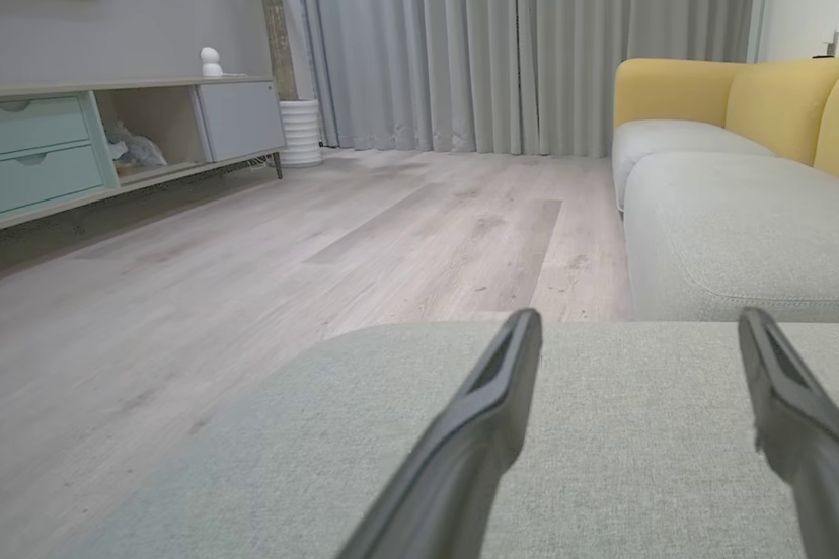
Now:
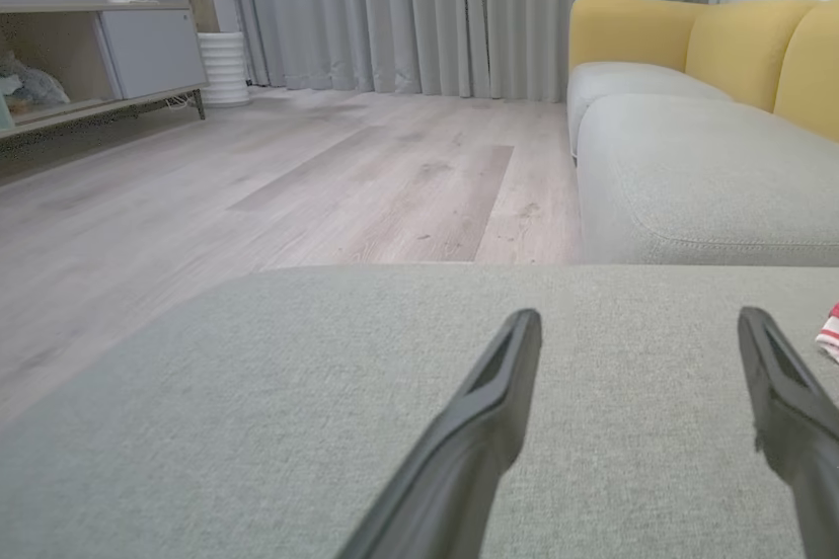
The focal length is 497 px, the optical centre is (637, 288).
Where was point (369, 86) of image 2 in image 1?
[428, 146]
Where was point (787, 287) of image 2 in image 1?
[836, 343]
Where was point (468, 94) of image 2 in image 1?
[519, 152]
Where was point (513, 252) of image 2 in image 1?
[564, 303]
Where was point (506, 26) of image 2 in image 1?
[554, 89]
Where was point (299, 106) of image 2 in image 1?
[366, 166]
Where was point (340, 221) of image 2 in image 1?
[405, 273]
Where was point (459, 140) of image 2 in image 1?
[511, 195]
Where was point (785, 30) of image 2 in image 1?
[823, 88]
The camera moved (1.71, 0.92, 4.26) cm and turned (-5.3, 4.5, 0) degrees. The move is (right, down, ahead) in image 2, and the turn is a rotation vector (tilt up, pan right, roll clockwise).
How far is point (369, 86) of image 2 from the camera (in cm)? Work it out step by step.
Same point in image 1: (428, 146)
Lens distortion: small
Without the rotation = (428, 146) rotated by (5.3, -4.5, 0) degrees = (373, 88)
Shift in x = 373 - 369 = 4 px, too small to triangulate
Depth by eye: about 322.9 cm
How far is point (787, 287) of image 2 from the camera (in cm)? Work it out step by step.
Same point in image 1: (836, 343)
Lens distortion: small
Without the rotation = (836, 343) rotated by (5.3, -4.5, 0) degrees = (791, 296)
Shift in y = 296 - 287 = 9 px, too small to triangulate
Depth by eye: about 38.3 cm
